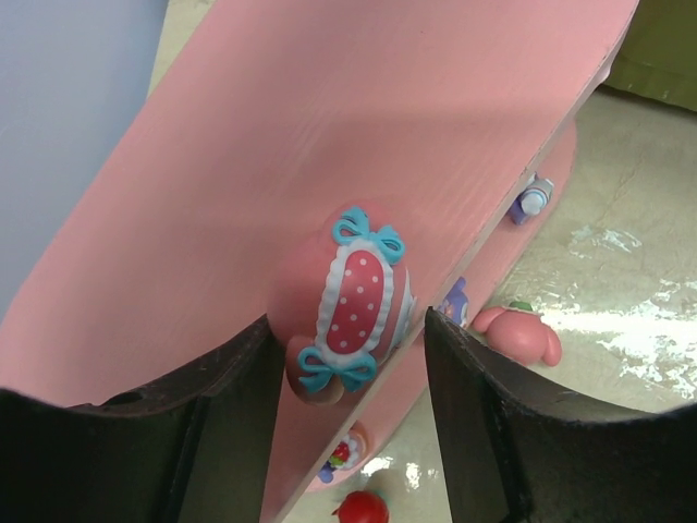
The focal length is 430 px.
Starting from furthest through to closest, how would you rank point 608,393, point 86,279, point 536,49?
point 608,393
point 86,279
point 536,49

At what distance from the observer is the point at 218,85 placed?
20.2 centimetres

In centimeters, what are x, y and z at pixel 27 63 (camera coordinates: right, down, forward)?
(-32.0, -19.9, 41.2)

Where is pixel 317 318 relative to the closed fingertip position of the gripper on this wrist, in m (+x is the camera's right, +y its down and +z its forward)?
(-0.008, -0.006, -0.046)

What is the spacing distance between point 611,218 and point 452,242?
225 millimetres

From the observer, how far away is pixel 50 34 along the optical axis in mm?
430

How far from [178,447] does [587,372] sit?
12.08 inches

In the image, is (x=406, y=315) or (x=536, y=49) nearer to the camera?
(x=406, y=315)

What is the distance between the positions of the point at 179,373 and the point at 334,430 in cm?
7.7

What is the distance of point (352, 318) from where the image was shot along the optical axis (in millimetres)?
104

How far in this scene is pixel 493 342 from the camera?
0.964 feet

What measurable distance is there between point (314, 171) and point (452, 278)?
71 mm

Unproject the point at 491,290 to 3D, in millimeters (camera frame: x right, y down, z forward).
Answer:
(96, 16, 305)

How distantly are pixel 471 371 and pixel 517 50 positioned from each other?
0.128 m

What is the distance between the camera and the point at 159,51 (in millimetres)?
507

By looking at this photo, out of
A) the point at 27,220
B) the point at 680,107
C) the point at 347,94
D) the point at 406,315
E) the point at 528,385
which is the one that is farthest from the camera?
the point at 27,220

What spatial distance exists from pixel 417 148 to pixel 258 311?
0.089m

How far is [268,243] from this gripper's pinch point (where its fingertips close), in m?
0.052

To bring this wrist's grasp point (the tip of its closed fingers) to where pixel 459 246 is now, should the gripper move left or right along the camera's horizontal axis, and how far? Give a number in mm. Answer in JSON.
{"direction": "right", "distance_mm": 37}

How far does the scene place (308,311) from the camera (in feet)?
0.346

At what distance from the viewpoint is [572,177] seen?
0.328 meters

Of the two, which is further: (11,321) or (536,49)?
(11,321)

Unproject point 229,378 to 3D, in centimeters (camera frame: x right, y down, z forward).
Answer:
(-2.6, 2.2, 8.7)

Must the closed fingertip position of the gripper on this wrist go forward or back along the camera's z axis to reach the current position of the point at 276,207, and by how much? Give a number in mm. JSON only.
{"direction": "forward", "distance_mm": 29}

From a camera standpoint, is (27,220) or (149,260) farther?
(27,220)

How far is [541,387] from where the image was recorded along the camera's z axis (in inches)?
3.19

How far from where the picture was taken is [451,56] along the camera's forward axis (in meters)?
0.166
